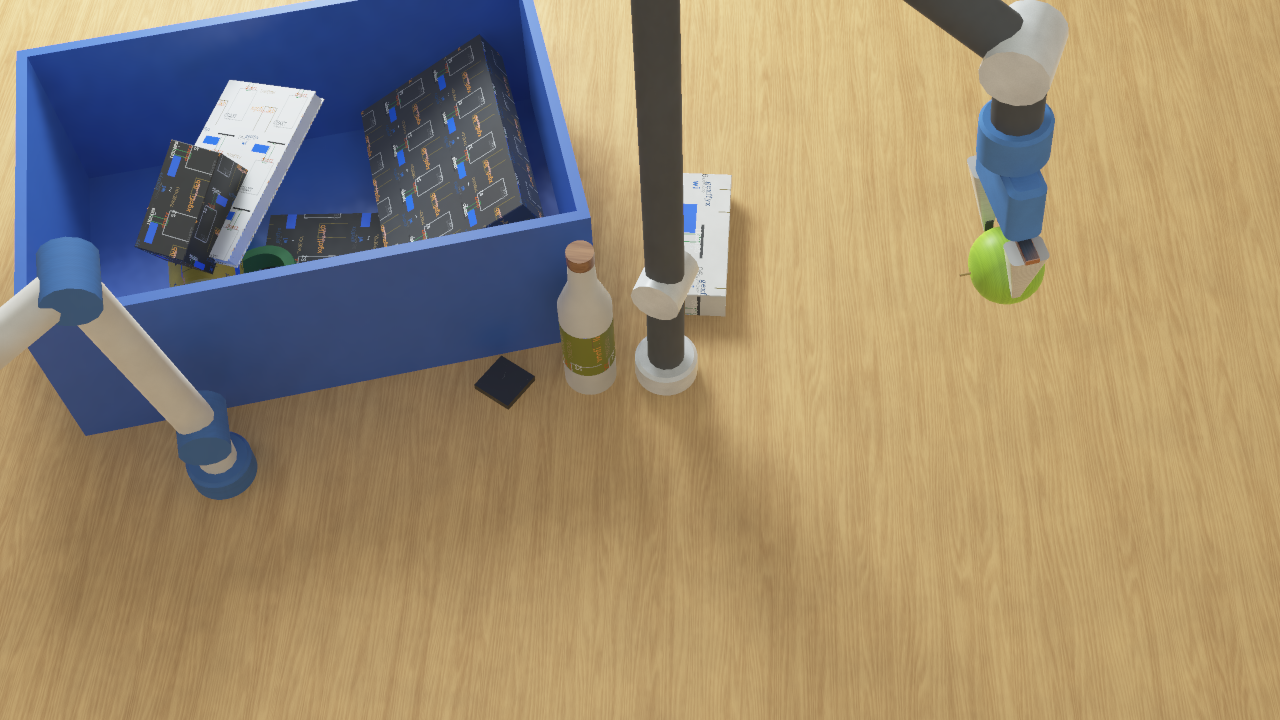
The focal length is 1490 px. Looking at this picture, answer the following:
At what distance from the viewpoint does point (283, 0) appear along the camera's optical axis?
2088mm

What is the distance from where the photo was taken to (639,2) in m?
1.238

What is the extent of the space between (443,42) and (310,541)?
0.645 m

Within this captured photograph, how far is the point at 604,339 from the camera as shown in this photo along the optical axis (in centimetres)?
163.9

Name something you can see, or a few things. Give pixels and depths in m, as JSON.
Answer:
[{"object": "bottle", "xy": [586, 324], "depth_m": 1.603}, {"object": "tile", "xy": [504, 382], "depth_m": 1.721}]

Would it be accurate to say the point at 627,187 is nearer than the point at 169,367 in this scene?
No

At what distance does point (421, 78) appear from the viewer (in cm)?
187.2

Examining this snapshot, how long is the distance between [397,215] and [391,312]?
0.186 metres

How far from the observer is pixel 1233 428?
5.499 ft

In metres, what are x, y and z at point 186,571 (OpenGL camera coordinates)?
(-0.488, -0.228, -1.608)

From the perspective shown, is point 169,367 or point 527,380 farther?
point 527,380

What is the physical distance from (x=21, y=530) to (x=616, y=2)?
1.034 meters

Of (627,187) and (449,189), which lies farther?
(627,187)

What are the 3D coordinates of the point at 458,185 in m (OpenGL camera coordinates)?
(-0.213, 0.204, -1.749)

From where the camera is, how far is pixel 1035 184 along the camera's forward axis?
1.212 meters

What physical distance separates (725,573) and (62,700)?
0.697m

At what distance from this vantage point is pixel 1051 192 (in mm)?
1868

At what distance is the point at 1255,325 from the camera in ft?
5.747
